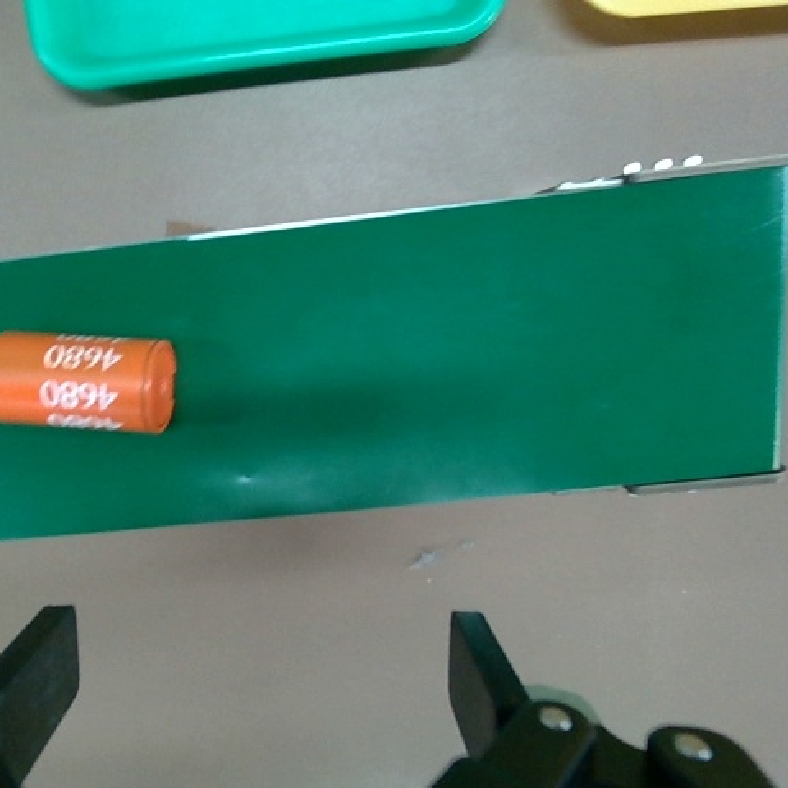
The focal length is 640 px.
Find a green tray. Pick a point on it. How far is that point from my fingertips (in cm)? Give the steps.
Where the fingertips would meet: at (269, 627), depth ≈ 16.4 cm
Green tray: at (94, 45), depth ≈ 35.6 cm
Forward = object depth - fingertip depth = 35.6 - 16.4 = 19.2 cm
Right of the fingertips ≈ -11.2 cm
Down from the fingertips ≈ -25.8 cm
Straight-line distance = sqrt(forward^2 + right^2 + down^2) = sqrt(19.2^2 + (-11.2)^2 + (-25.8)^2) = 34.1 cm
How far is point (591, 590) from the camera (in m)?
0.414
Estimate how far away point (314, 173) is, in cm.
36.7
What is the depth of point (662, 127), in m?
0.354
